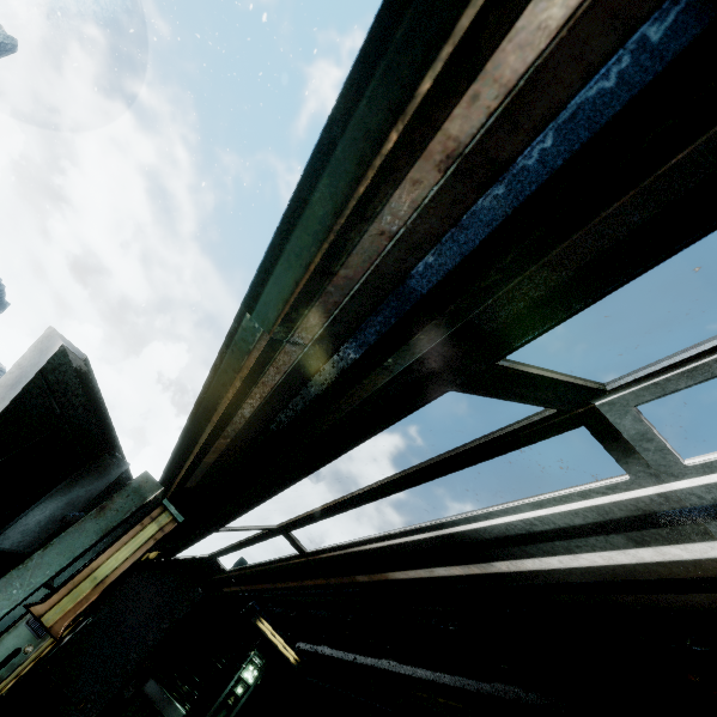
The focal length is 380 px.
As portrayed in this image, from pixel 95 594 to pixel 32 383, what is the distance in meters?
0.99

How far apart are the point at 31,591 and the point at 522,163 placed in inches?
98.6

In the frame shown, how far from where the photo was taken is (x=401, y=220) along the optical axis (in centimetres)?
61

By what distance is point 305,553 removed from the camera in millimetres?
4080

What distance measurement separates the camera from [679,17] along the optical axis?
40 cm

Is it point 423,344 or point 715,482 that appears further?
point 715,482

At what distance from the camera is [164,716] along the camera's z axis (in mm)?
8138

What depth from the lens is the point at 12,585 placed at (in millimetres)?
1764

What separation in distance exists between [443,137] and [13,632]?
7.72 ft

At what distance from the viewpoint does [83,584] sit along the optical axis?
1.74 meters

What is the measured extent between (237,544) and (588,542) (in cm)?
469

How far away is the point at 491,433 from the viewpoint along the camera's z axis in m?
1.77

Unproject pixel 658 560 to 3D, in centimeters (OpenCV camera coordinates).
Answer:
(131, 88, 165)

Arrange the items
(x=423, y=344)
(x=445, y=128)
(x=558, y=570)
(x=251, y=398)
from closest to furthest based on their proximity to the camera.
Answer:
1. (x=445, y=128)
2. (x=423, y=344)
3. (x=251, y=398)
4. (x=558, y=570)

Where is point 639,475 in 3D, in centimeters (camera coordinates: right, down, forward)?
(112, 47, 150)

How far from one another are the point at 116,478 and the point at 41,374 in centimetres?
112

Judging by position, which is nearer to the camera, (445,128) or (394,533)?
(445,128)

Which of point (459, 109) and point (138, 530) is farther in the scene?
point (138, 530)

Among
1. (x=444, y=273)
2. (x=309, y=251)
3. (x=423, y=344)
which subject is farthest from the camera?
(x=423, y=344)

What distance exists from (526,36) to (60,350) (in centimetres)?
212

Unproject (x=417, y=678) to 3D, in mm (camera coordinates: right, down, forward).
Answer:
(914, 4975, 5976)

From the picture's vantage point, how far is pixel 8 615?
74.4 inches

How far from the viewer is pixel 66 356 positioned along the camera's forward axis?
6.06 ft
